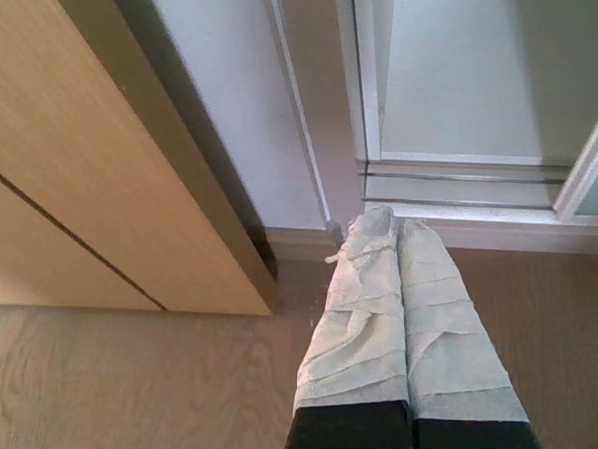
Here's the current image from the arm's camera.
quick q: the point at (17, 103) farther from cam than the point at (561, 152)? True or false?
Answer: false
Distance between the track at (462, 184) and the point at (561, 152) please
Give it in inches. A rough figure will do.
Answer: 6 inches
how much further back is the point at (529, 40) compared to the point at (82, 242)
Give it in inches. A rough figure will do.
Answer: 10 inches
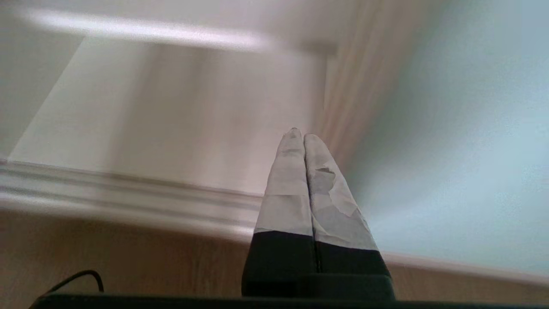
quick q: the floor track at (128, 198) farther from cam than the point at (128, 24)? True or false?
Answer: true
Distance between the floor track at (128, 198) and the point at (251, 168) please
Give it in inches. A rough figure will do.
Answer: 12 inches
how much further back is the point at (251, 168) compared to the point at (242, 37)
Give it in inches. A rough figure will do.
Answer: 17 inches
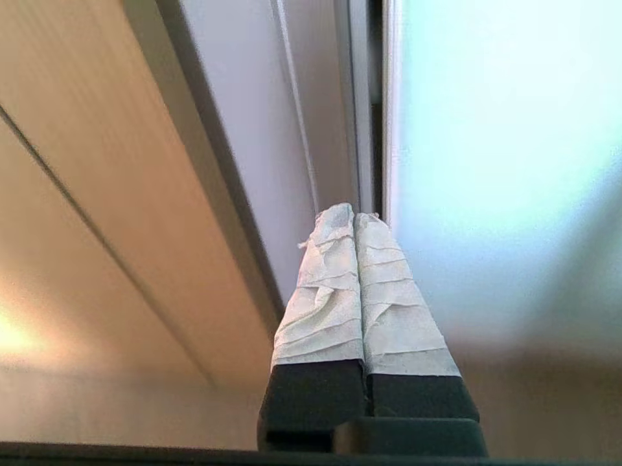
quick q: the point at (457, 181) farther from cam than the point at (483, 377)? True or false?
Answer: false
Distance between the point at (483, 377) and the shut sliding wardrobe door at (541, 162) please
Give it in inches. A rough figure will do.
Answer: 17 inches
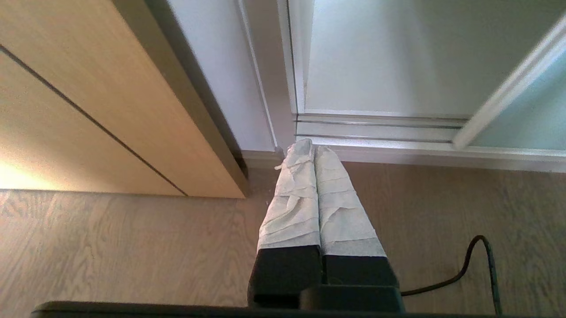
quick q: the door track at (380, 130) farther from cam than the point at (59, 96)? True or false?
Answer: true
Distance between the wooden floor at (110, 247) and the point at (548, 71) please
Give it in inches. A rough figure will do.
Answer: 38 inches
